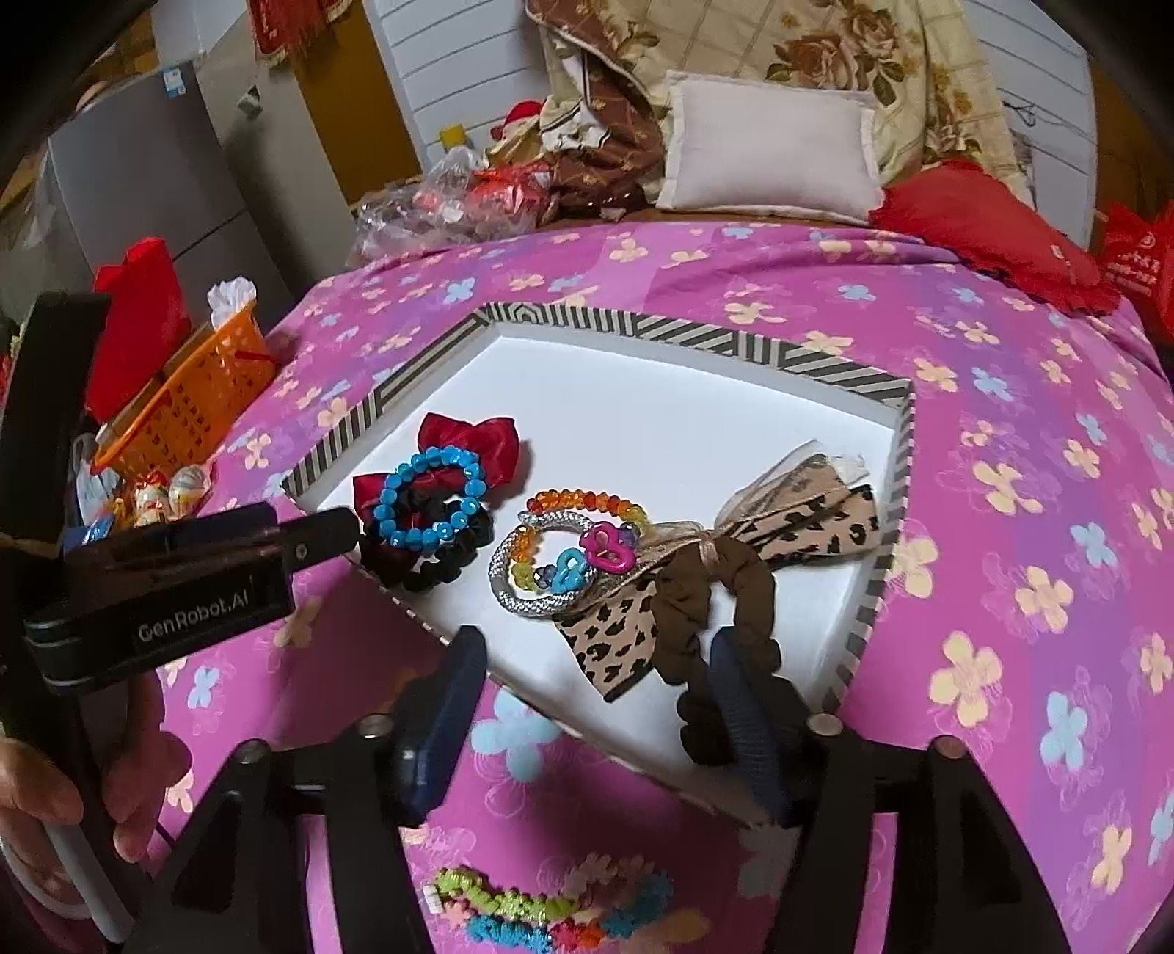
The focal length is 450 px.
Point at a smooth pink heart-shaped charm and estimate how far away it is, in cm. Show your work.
Pixel: (609, 555)
Edges: (590, 527), (623, 573)
Size in the image = √((623 − 590)² + (573 − 527)²) = 57 px
Actual size ≈ 2.2 cm
Distance = focal length × actual size ÷ size in the image = 450 × 2.2 ÷ 57 = 17.4 cm
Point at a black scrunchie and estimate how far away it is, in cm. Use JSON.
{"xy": [389, 564], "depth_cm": 22.0}
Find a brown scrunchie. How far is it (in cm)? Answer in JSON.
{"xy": [682, 584], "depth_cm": 16.1}
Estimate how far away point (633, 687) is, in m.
0.169
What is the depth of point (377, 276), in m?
0.655
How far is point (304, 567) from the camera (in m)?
0.137
